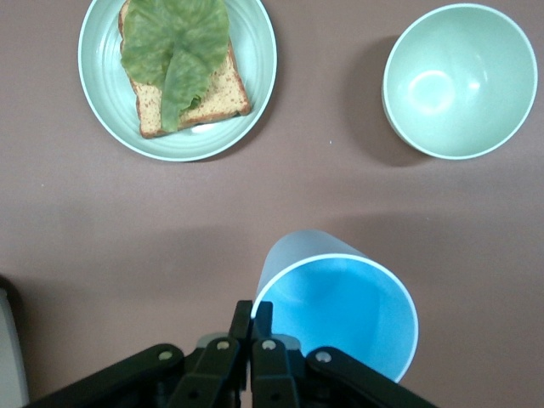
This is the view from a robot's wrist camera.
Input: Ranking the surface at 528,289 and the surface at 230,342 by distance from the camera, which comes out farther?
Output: surface at 528,289
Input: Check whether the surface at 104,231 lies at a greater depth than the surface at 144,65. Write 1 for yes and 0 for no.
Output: 1
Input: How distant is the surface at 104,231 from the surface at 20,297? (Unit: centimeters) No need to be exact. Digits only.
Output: 13
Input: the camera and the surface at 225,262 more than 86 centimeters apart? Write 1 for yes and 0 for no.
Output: 0
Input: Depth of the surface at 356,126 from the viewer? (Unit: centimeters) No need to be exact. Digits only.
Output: 35
